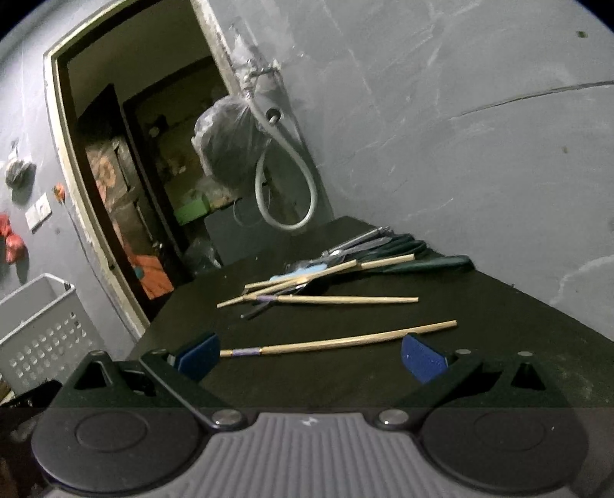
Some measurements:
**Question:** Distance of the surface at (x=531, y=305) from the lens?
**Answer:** 16.3 cm from the camera.

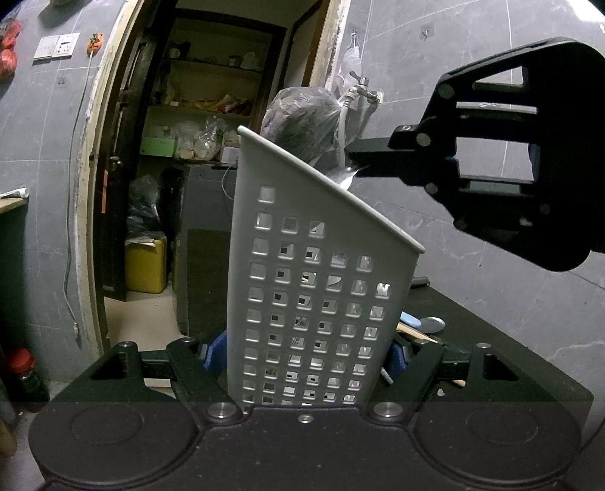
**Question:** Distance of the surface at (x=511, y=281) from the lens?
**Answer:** 39.3 cm from the camera.

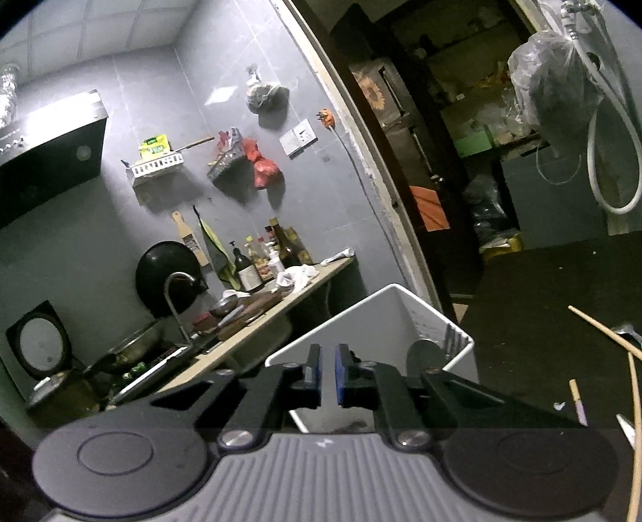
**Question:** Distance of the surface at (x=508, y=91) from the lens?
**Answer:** 140.6 cm from the camera.

